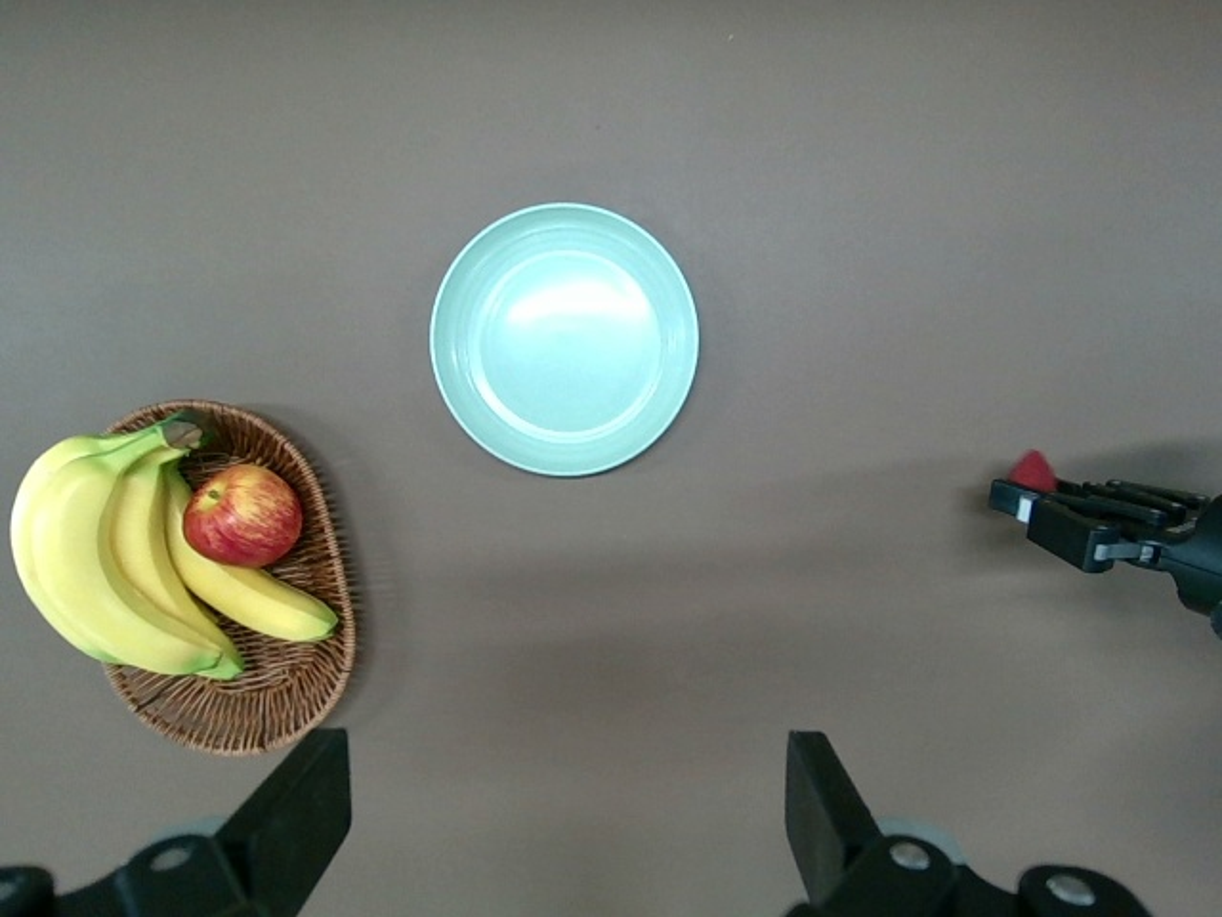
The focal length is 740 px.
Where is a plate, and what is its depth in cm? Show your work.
Location: (566, 333)
Edge pixels: (564, 203), (564, 474)
Apparent size = 474 - 203 = 271 px
Actual size: about 19.8 cm
Distance from the camera = focal length * actual size / apparent size = 740 * 19.8 / 271 = 54.1 cm
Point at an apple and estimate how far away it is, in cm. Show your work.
Location: (243, 514)
Edge pixels: (242, 465), (242, 566)
Apparent size = 566 - 465 = 101 px
Actual size: about 7.2 cm
Distance from the camera = focal length * actual size / apparent size = 740 * 7.2 / 101 = 52.8 cm
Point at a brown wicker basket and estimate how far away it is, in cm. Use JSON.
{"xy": [252, 715], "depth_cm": 58.7}
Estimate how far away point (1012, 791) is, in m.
0.59
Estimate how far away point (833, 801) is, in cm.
12.0
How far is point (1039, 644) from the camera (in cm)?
57.7
